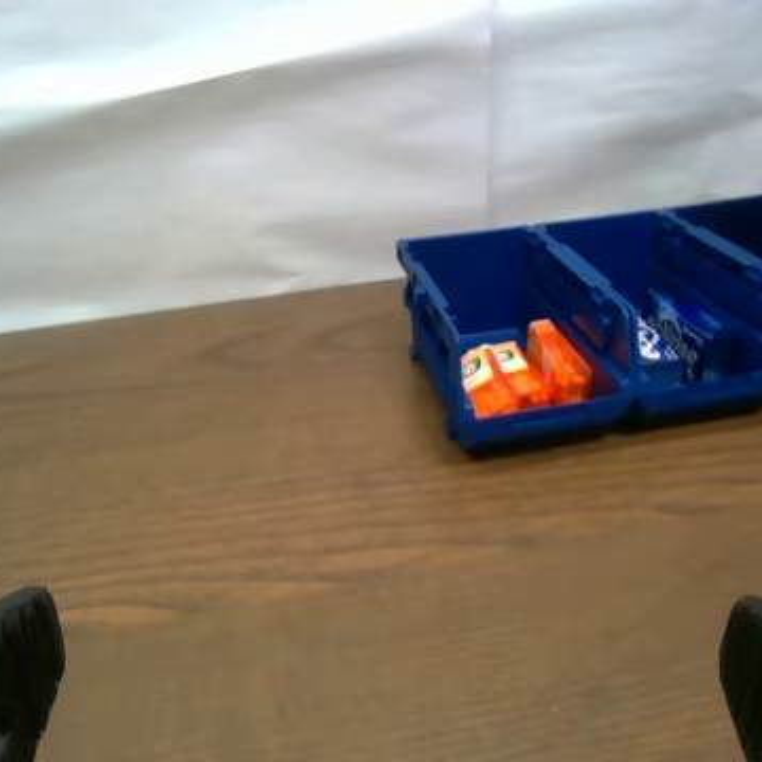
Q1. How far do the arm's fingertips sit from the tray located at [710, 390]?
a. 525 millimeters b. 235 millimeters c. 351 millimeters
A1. c

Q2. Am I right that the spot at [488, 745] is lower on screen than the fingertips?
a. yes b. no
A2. a

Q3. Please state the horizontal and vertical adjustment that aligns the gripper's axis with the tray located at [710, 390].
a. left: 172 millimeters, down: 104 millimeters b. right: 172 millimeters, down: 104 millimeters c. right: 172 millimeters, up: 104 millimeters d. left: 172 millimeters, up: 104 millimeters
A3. b

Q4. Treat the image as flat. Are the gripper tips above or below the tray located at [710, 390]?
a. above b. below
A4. b

